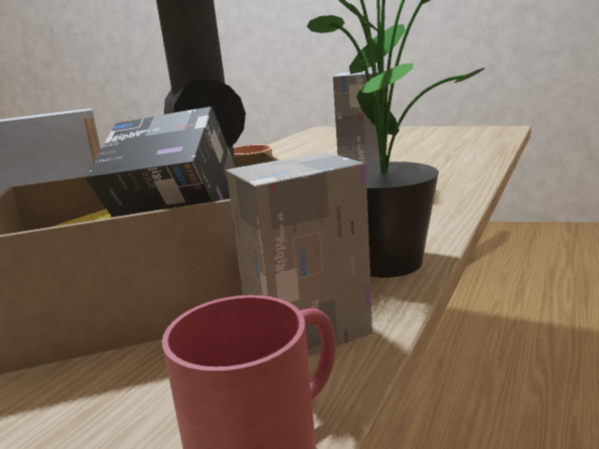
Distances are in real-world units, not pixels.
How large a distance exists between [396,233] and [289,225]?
0.178m

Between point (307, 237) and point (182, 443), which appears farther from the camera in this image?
point (307, 237)

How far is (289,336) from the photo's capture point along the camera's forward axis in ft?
1.037

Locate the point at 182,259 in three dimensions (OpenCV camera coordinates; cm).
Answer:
(-10.3, 3.1, 45.1)

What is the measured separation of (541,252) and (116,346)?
231.5cm

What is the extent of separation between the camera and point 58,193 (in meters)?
0.590

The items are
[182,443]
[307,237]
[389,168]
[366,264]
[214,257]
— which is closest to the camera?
[182,443]

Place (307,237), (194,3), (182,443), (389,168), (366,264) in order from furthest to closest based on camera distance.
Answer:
(194,3) → (389,168) → (366,264) → (307,237) → (182,443)

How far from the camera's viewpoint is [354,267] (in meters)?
0.419

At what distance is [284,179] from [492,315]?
171.8 cm

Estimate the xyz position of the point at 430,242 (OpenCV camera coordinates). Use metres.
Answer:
(0.162, 0.023, 0.633)

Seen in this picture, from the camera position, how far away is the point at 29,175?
1.727 metres

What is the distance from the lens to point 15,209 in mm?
572

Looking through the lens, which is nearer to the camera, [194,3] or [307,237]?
[307,237]

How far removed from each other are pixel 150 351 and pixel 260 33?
8.576 feet

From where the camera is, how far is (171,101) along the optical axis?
28.17 inches

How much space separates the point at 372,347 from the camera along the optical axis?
42.7cm

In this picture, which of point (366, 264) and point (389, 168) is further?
point (389, 168)

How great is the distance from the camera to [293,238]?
15.20 inches

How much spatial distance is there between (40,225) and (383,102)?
16.25 inches

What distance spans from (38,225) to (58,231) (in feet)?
0.687

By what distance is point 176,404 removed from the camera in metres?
0.278

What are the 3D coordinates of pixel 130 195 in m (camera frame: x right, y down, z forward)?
(-0.154, -0.027, 0.466)
